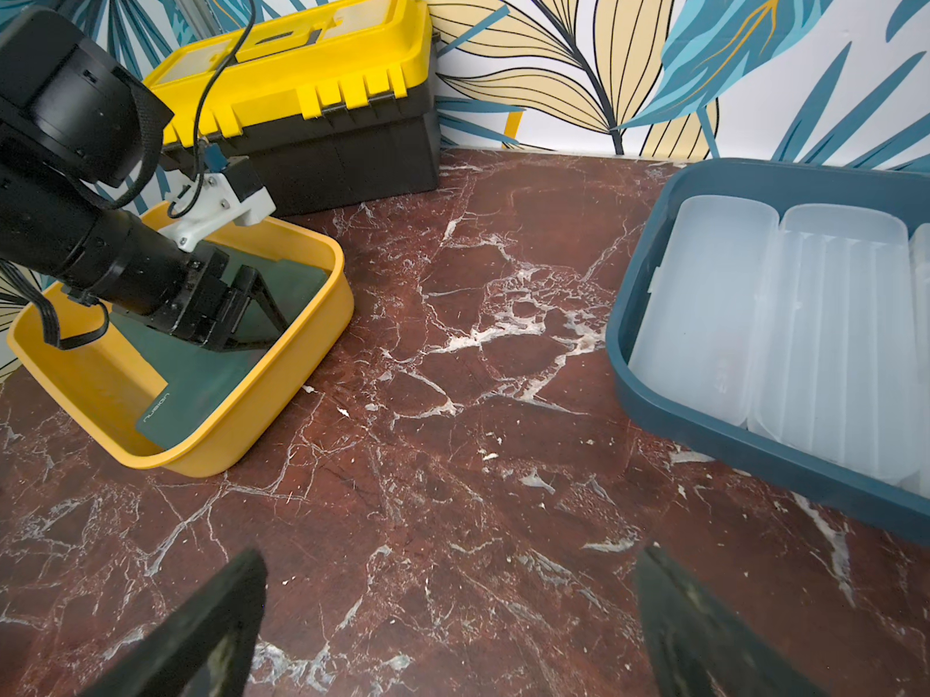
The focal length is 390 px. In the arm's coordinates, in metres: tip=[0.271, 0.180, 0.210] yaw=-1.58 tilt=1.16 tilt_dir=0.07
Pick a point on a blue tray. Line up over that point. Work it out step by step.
Blue tray: at (834, 489)
Where the gripper would land: (507, 642)
Offset right in the picture ~ 0.182 m
Offset up in the picture ~ 0.057 m
Picture right, in the arm's axes = (cos(yaw), sin(yaw)) = (cos(-1.58), sin(-1.58)) = (-0.009, -1.000)
Picture up, in the arm's axes = (-sin(yaw), cos(yaw)) = (1.000, -0.009)
Move = offset right * picture right + offset up * picture up = 0.182 * (-0.009, -1.000) + 0.057 * (1.000, -0.009) = (0.055, -0.183) m
Target = tip + move = (0.271, 0.180) + (0.055, -0.183) = (0.326, -0.003) m
Length of the move = sqrt(0.055**2 + (-0.183)**2) = 0.191 m
Already lined up (within 0.02 m)? 0.191 >= 0.02, so no
